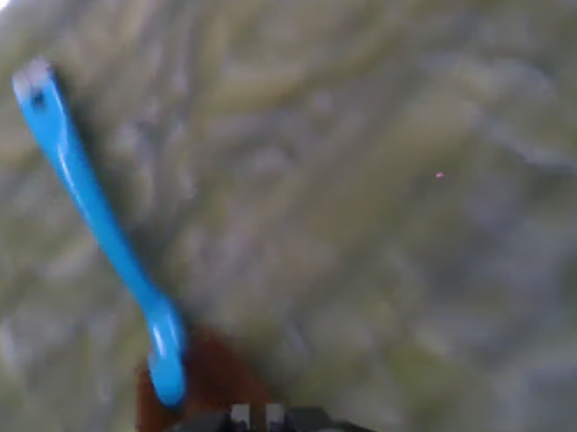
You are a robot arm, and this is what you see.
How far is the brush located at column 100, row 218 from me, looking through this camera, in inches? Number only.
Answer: 15.7
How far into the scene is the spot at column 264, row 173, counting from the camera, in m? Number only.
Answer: 0.404
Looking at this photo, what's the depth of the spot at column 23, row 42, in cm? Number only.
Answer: 41.8
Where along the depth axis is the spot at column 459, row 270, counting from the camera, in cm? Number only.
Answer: 39.3
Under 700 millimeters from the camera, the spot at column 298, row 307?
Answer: yes
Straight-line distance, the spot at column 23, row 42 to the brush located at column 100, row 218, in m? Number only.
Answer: 0.107
